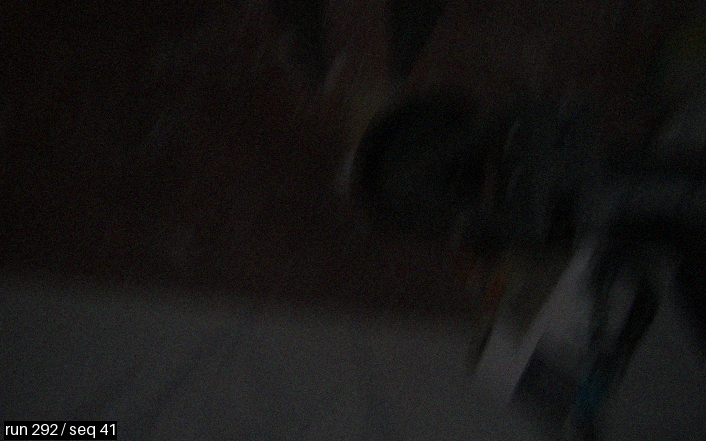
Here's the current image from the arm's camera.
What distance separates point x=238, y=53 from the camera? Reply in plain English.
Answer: In this image, the depth of point x=238, y=53 is roughly 25.1 centimetres.
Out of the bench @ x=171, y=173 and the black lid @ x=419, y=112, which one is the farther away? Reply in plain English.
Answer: Between the bench @ x=171, y=173 and the black lid @ x=419, y=112, the greater distance from the camera belongs to the bench.
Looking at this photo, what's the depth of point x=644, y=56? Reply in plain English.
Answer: Point x=644, y=56 is at a depth of 34.5 centimetres.
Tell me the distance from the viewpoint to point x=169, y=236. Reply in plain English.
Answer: The depth of point x=169, y=236 is 33.6 centimetres.
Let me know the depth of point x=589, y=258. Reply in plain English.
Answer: The range from the camera to point x=589, y=258 is 12.8 centimetres.
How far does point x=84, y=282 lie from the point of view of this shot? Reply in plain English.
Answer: Along the camera's viewing axis, point x=84, y=282 is 34.6 centimetres out.
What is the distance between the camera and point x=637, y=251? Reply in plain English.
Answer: Point x=637, y=251 lies at roughly 14.0 centimetres from the camera.
